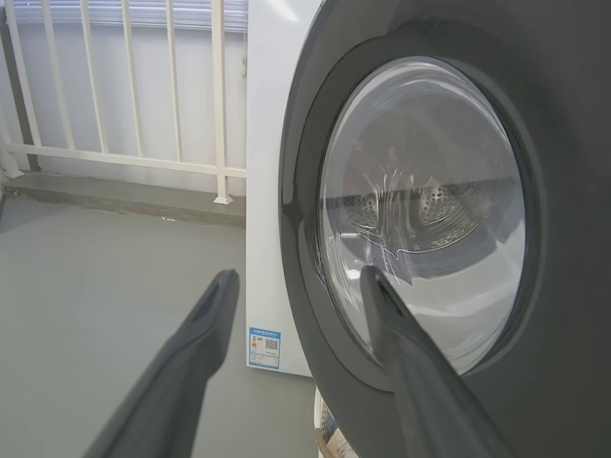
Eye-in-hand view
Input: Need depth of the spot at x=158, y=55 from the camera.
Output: The camera is 115.8 centimeters from the spot at x=158, y=55.
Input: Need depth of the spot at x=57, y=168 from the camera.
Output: The camera is 148.3 centimeters from the spot at x=57, y=168.
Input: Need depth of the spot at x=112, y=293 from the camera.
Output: The camera is 87.9 centimeters from the spot at x=112, y=293.
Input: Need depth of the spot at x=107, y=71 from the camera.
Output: The camera is 120.6 centimeters from the spot at x=107, y=71.
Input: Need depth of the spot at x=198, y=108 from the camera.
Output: The camera is 122.5 centimeters from the spot at x=198, y=108.
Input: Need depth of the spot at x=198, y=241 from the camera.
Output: The camera is 118.8 centimeters from the spot at x=198, y=241.
